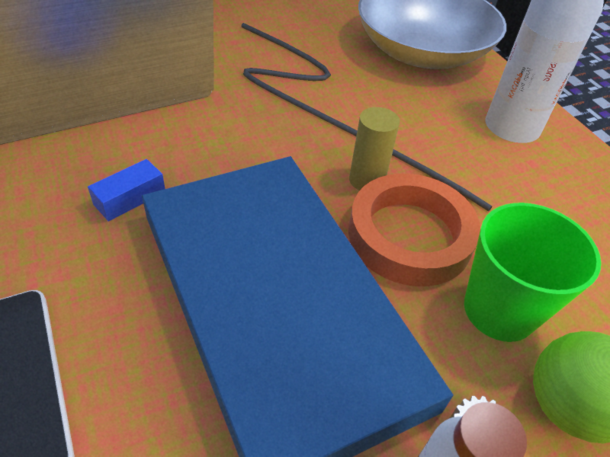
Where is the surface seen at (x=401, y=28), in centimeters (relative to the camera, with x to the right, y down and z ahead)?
(12.6, -26.1, 69.9)

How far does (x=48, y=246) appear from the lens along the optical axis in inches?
16.99

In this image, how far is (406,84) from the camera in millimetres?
623

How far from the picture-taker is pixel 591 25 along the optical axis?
472 millimetres

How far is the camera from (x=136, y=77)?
516 millimetres

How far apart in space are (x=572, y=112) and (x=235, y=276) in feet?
6.469

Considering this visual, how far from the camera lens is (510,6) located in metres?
2.145

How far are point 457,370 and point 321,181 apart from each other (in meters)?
0.211

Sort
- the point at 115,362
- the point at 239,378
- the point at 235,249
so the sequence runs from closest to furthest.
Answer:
the point at 239,378 → the point at 115,362 → the point at 235,249

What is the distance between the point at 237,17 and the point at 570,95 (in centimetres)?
177.9

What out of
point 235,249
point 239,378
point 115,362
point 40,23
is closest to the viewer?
point 239,378

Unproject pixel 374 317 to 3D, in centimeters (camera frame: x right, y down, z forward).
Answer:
(4.8, 6.2, 37.3)

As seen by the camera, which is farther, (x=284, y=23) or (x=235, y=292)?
(x=284, y=23)

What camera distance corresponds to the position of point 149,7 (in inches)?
18.27

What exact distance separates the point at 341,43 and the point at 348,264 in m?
0.377

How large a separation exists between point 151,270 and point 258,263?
90mm

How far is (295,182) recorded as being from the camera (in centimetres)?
45.8

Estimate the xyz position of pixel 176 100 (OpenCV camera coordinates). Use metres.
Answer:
(-0.135, -0.134, 0.563)

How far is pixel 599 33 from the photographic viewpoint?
95.37 inches

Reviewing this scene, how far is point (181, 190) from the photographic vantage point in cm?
44.3

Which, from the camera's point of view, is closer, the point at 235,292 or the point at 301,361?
the point at 301,361

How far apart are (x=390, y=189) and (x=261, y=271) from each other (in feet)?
0.481

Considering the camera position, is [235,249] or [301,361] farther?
[235,249]
